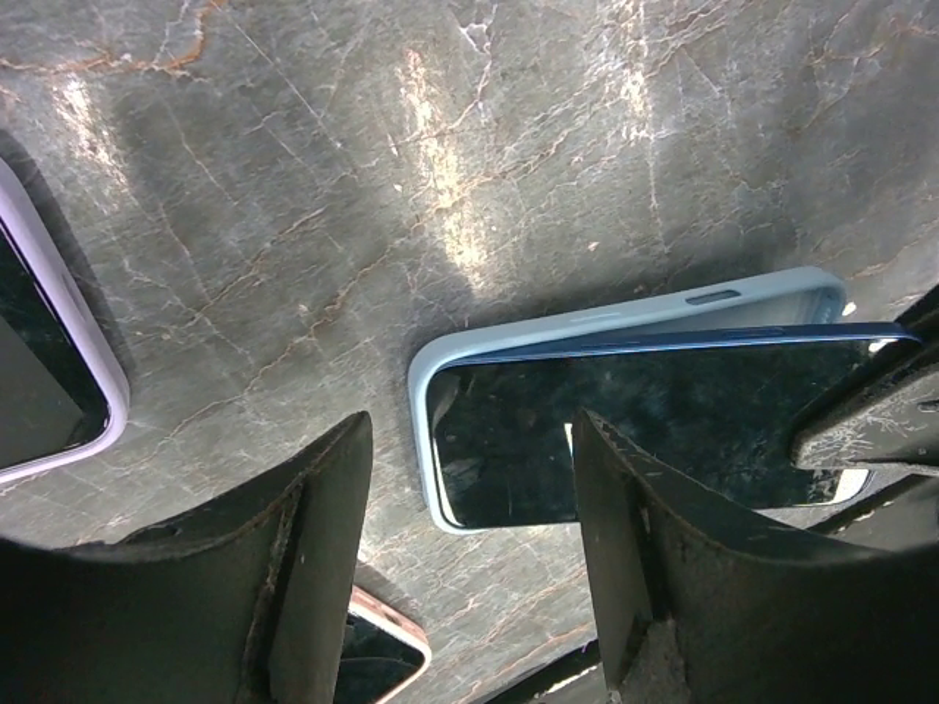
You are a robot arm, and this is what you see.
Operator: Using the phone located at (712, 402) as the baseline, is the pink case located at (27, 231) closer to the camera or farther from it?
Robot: closer
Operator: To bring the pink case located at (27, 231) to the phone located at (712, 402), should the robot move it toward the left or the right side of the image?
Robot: right
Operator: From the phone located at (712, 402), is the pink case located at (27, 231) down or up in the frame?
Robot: up
